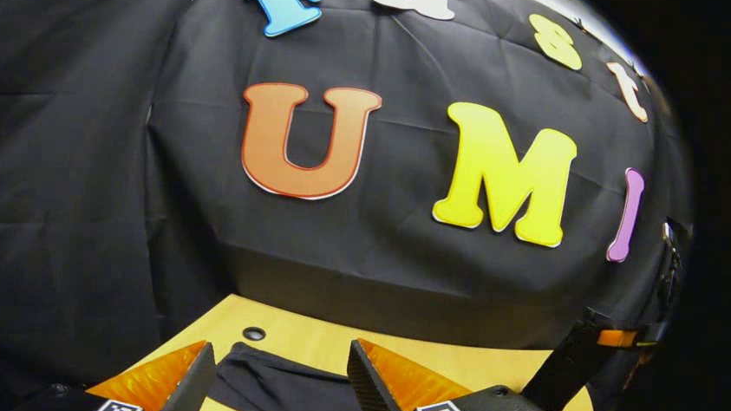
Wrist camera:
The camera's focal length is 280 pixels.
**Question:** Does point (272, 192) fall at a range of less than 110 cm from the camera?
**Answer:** yes

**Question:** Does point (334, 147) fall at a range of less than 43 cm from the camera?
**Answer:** no

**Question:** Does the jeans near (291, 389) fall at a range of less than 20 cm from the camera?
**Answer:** no

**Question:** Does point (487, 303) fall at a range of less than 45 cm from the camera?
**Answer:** no

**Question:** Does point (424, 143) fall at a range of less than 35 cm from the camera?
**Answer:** no

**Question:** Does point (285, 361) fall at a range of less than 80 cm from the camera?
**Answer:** yes

